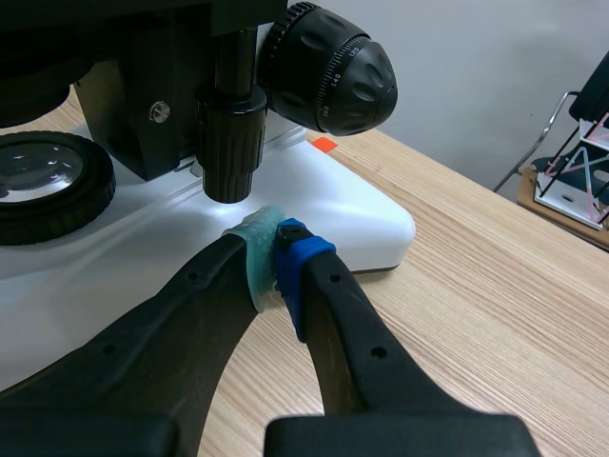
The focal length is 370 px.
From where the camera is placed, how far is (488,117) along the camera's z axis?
1.154m

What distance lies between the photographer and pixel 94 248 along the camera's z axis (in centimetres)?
15.9

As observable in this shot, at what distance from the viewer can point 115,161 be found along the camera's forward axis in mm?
191

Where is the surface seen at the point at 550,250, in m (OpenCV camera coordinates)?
(0.208, 0.021, 0.319)

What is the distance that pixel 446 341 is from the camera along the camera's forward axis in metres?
0.237

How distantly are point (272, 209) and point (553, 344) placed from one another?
23.0 centimetres

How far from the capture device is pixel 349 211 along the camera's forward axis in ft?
0.766

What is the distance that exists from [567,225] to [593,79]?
34.7 cm

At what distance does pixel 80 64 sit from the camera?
0.366ft

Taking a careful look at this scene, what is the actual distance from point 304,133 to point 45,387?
0.223 m

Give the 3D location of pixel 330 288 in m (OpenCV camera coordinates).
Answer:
(0.005, 0.015, 0.087)

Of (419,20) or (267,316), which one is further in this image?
(419,20)

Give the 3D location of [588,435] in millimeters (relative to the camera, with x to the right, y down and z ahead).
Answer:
(159, 119, 210)

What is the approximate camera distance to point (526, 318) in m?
0.262

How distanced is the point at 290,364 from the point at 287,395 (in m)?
0.017

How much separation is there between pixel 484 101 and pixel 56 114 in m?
1.134

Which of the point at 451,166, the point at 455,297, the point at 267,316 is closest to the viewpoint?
the point at 267,316

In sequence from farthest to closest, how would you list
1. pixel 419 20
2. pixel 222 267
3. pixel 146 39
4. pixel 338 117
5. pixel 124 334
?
pixel 419 20, pixel 338 117, pixel 146 39, pixel 222 267, pixel 124 334

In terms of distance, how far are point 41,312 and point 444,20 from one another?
1.183 m

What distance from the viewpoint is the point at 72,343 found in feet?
0.528

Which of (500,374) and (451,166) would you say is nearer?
(500,374)

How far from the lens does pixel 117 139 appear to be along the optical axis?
0.577 ft

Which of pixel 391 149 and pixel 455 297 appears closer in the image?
pixel 455 297
